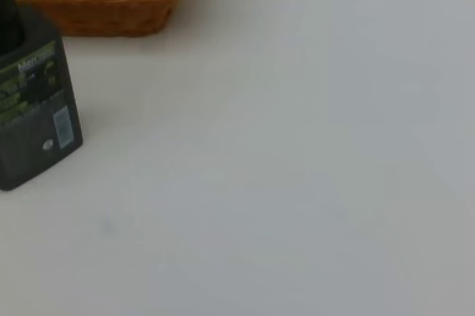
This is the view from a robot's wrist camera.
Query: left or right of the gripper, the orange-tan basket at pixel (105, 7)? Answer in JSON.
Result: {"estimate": "left"}
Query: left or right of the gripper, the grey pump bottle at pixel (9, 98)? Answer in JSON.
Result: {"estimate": "left"}
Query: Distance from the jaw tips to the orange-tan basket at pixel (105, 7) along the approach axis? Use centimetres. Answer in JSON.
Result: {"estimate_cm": 40.3}
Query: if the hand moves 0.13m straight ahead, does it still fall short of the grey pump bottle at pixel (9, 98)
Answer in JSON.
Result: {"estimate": true}
